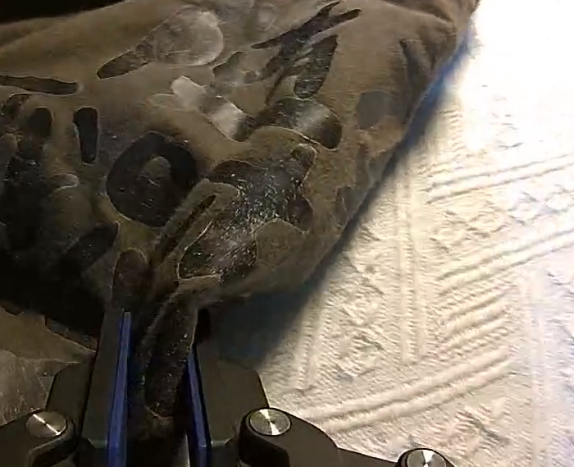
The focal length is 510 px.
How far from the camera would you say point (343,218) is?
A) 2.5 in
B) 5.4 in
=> B
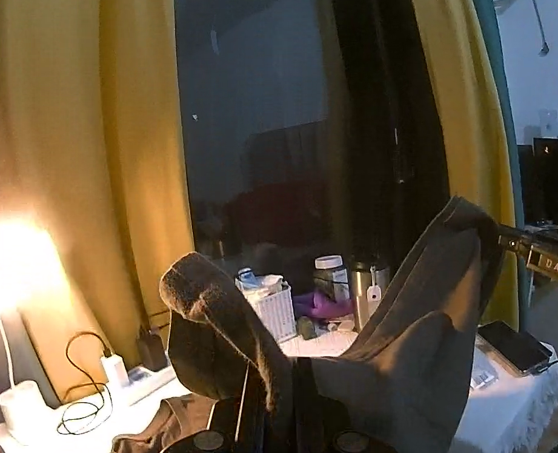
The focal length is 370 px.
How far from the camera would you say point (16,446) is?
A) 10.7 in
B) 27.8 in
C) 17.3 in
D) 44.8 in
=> C
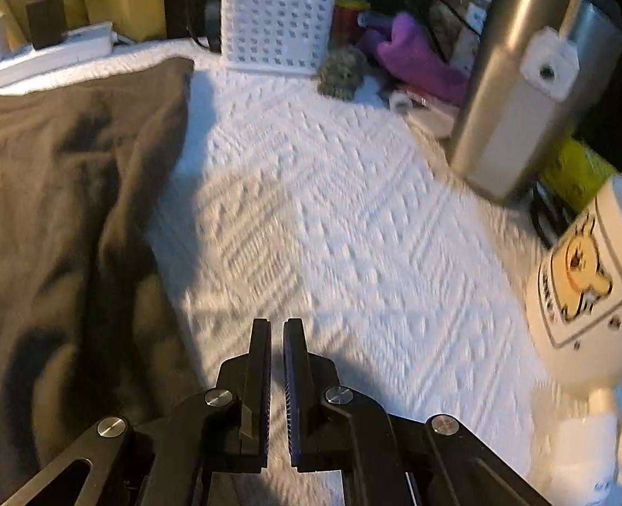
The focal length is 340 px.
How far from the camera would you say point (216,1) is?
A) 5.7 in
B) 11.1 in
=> B
